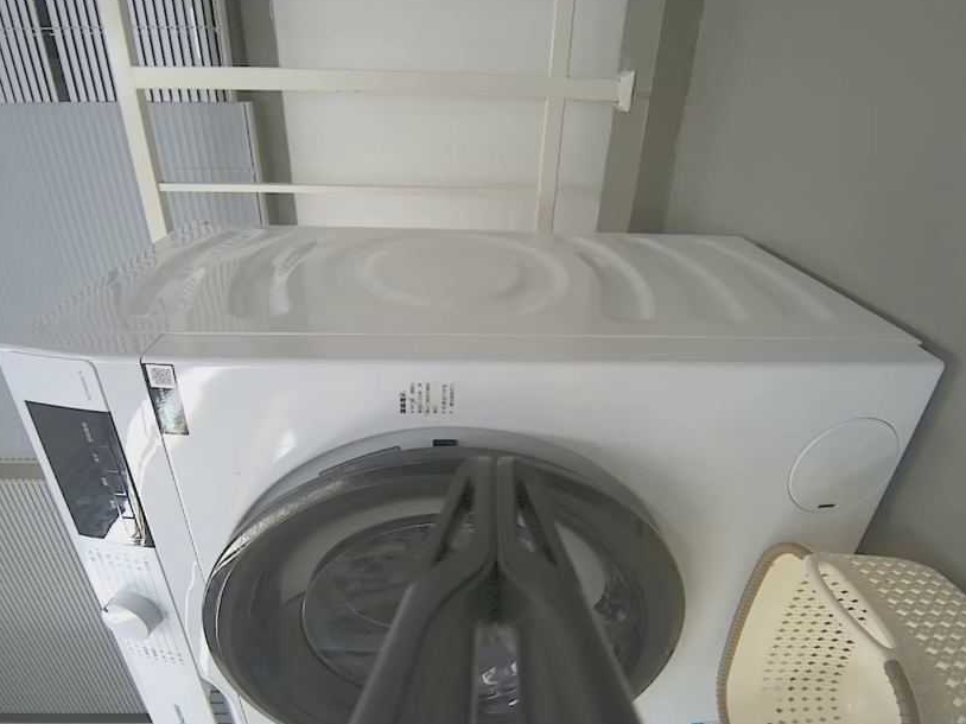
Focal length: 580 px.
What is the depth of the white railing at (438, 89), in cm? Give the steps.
True size ≈ 94.9 cm
Edge pixels: (117, 96), (633, 85)
Size in the image = sqrt((633 - 117)^2 + (96 - 85)^2) = 516 px
Depth = focal length * true size / size in the image = 580 * 94.9 / 516 = 106.7 cm
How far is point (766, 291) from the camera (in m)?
0.60
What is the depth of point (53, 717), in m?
2.08
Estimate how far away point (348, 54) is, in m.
1.15
